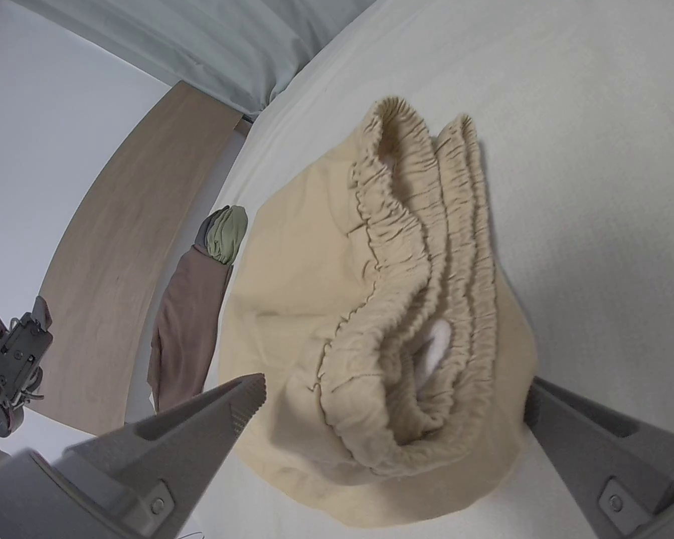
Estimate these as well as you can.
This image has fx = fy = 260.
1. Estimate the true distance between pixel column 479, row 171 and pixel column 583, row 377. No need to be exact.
9 centimetres
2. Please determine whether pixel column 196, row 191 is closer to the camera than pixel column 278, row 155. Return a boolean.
false
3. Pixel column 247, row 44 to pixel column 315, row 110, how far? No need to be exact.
94 centimetres
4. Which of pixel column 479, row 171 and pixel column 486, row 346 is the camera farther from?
pixel column 479, row 171
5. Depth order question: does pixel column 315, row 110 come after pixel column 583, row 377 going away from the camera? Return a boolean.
true
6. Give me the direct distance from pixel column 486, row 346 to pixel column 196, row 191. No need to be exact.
119 centimetres
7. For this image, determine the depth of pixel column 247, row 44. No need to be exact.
91 centimetres
